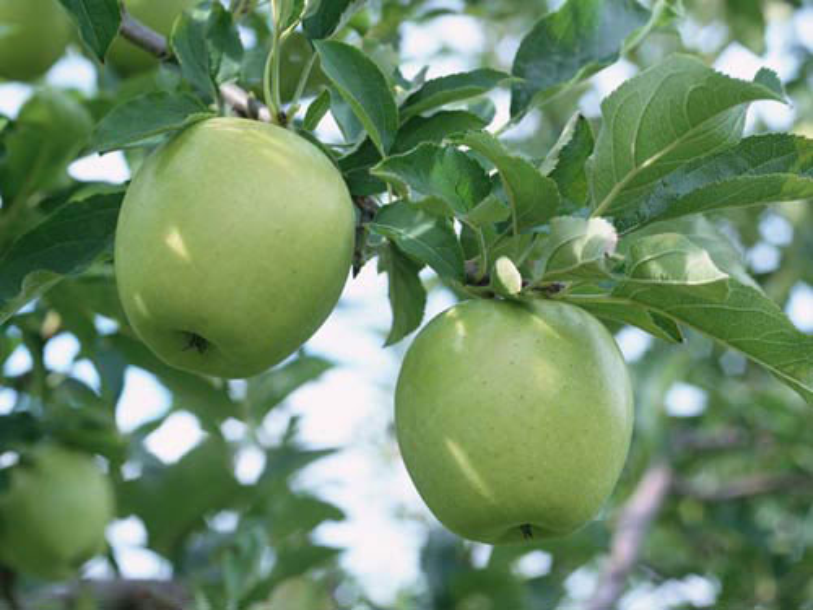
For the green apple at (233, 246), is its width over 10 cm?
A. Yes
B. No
B
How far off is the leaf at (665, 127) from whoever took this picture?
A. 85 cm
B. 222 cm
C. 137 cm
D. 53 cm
D
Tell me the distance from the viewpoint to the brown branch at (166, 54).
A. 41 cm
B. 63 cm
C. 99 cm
B
